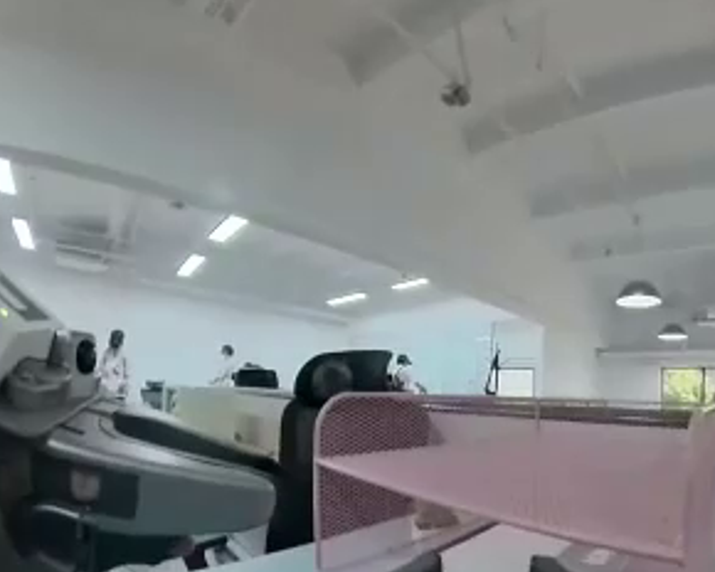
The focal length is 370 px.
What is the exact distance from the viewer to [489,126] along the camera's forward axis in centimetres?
343.4

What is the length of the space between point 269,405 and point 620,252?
4440mm

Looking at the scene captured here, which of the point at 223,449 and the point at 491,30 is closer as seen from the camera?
the point at 223,449

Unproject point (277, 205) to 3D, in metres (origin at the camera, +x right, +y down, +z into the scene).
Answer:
(-0.611, -0.605, 3.002)

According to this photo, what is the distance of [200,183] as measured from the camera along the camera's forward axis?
274.0 cm

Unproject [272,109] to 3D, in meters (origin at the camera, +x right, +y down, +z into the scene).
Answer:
(-0.684, -1.329, 2.938)

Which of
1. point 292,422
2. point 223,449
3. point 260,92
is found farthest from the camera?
point 260,92

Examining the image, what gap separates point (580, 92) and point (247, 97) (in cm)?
264.8

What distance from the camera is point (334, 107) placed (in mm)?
3141

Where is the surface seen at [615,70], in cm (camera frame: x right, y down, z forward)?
(190.5, -192.4, 248.0)

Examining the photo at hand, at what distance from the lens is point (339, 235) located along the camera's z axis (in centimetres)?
326.2

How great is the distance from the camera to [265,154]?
9.639 ft

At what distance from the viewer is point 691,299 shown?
13.180ft

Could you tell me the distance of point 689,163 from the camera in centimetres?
286.1

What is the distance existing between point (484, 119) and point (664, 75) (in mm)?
1632

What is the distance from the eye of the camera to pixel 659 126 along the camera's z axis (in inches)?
105.75

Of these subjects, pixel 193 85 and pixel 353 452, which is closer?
pixel 353 452

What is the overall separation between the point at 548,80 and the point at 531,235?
6.829 ft

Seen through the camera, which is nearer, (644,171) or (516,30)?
(516,30)

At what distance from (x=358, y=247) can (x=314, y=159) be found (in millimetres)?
810

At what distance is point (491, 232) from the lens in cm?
414.1

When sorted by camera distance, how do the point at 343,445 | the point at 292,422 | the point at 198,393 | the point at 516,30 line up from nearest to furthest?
the point at 343,445
the point at 292,422
the point at 198,393
the point at 516,30

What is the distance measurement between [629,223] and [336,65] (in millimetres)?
3562
